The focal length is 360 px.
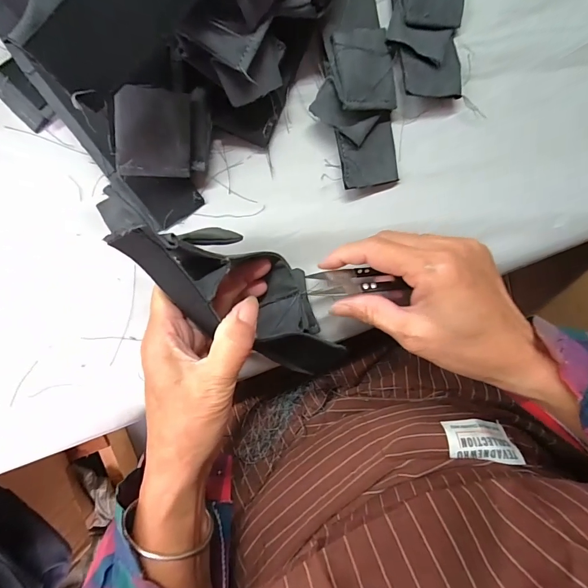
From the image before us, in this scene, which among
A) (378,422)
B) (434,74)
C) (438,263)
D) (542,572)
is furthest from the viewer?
(378,422)

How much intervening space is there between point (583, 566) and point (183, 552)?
0.653 feet

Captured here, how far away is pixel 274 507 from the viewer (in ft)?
0.96

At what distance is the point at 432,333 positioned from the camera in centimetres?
21.1

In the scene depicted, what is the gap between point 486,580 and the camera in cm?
16.1

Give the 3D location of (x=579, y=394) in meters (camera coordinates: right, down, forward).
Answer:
(0.159, 0.056, 0.201)

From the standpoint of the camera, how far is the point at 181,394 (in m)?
0.20

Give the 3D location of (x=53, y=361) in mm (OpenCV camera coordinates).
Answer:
(-184, 52, 277)

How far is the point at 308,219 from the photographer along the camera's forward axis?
0.27 m

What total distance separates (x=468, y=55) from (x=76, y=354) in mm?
368

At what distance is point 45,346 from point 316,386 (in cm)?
23.6

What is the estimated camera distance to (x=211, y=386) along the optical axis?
198 millimetres

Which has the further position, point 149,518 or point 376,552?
point 149,518

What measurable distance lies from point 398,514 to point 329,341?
12.4cm

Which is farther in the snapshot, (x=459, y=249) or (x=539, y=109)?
(x=539, y=109)

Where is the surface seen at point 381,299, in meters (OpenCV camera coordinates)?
(0.056, 0.003, 0.234)

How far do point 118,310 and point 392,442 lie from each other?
231 mm

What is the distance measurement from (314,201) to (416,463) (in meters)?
0.21

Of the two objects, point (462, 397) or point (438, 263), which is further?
point (462, 397)

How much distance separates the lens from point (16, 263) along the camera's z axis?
0.27 metres

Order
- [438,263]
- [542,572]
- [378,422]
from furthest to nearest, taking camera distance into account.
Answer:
[378,422] > [438,263] > [542,572]

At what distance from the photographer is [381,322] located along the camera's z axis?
0.753ft

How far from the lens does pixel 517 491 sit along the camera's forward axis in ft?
0.60
